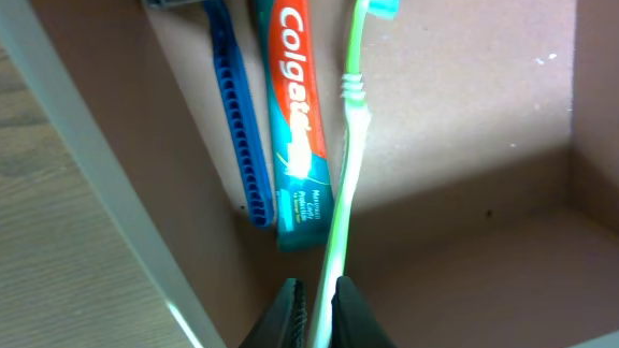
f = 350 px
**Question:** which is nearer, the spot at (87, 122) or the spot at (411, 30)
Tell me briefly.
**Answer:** The spot at (87, 122) is closer to the camera.

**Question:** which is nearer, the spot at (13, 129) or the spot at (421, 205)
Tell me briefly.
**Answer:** The spot at (13, 129) is closer to the camera.

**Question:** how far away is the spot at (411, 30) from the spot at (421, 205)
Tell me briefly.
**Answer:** Straight line: 0.092 meters.

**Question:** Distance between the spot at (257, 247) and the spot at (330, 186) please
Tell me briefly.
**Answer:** Close to 0.052 meters.

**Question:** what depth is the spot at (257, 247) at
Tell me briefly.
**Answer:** Maybe 0.187 meters.

